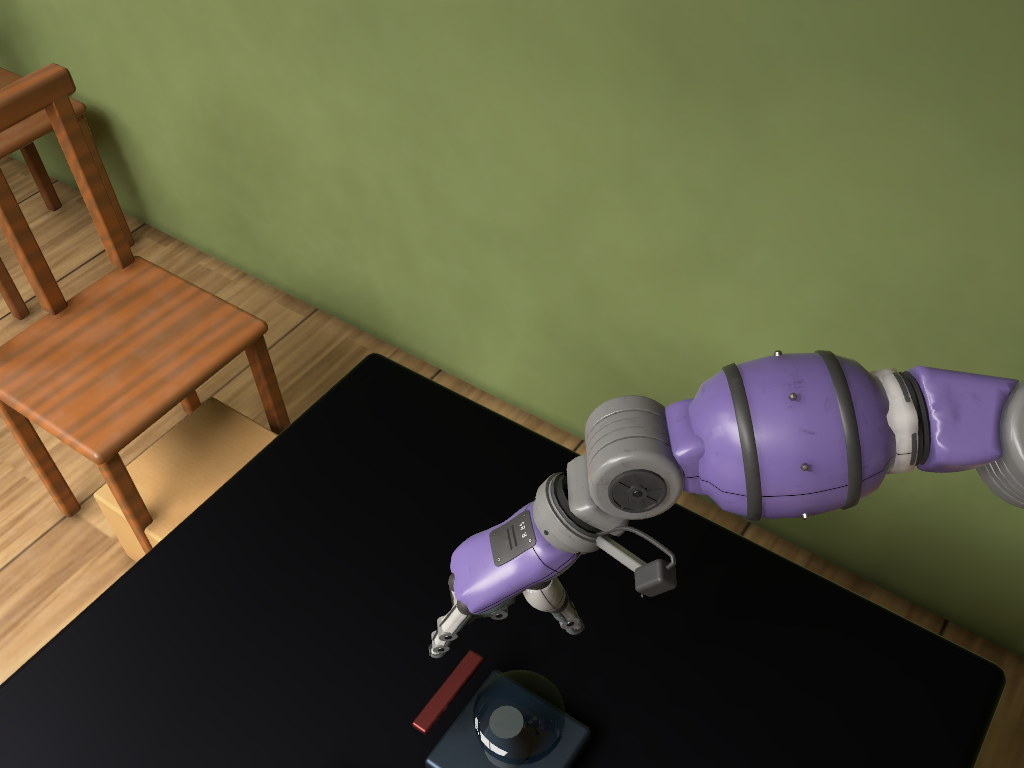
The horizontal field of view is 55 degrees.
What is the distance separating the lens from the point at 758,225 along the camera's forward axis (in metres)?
1.583

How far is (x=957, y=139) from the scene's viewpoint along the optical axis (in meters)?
1.302

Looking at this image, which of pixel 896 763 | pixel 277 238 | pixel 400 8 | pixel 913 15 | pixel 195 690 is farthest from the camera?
pixel 277 238

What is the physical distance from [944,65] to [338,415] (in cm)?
90.6

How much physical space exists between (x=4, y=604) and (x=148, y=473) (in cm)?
42.6

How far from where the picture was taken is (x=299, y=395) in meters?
2.391

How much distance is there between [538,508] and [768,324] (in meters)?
1.083

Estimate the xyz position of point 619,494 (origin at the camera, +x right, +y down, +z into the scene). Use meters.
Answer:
(0.075, 0.077, 0.680)

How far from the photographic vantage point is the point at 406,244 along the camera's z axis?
86.21 inches

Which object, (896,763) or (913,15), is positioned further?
(913,15)

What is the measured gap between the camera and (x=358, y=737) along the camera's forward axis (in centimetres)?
98.0

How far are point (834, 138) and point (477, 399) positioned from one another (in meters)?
1.168

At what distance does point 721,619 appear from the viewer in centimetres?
105.6

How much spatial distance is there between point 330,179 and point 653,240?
0.838m

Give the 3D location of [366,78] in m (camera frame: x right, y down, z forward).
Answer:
(-0.287, -0.603, 1.922)

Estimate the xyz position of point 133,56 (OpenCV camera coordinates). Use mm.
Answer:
(-922, -798, 2373)

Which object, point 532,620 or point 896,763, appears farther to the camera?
point 532,620

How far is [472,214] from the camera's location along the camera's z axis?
198.9 cm

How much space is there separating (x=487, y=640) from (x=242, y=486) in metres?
0.377

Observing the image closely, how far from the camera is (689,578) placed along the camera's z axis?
1.093 metres

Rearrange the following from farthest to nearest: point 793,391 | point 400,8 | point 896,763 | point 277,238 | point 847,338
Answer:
point 277,238
point 400,8
point 847,338
point 896,763
point 793,391

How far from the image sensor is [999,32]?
3.900 feet

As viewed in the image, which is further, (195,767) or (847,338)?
(847,338)
